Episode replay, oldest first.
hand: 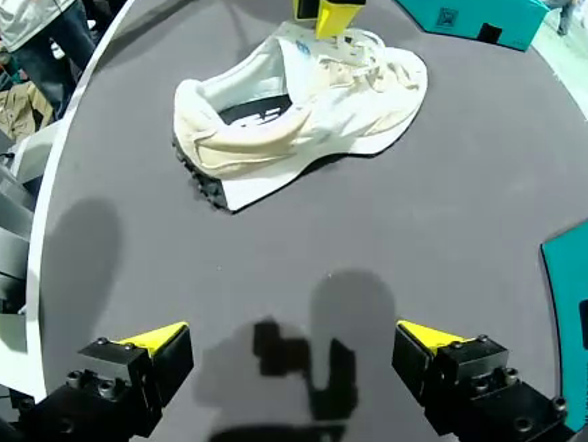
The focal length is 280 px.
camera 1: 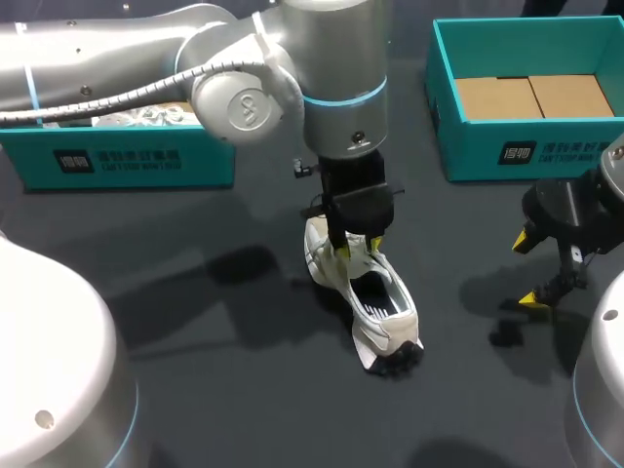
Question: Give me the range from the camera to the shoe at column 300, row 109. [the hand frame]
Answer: 21.6 centimetres.

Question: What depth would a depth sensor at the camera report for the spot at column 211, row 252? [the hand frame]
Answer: 25.6 centimetres.

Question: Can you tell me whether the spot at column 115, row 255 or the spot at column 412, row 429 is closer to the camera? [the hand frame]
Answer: The spot at column 412, row 429.

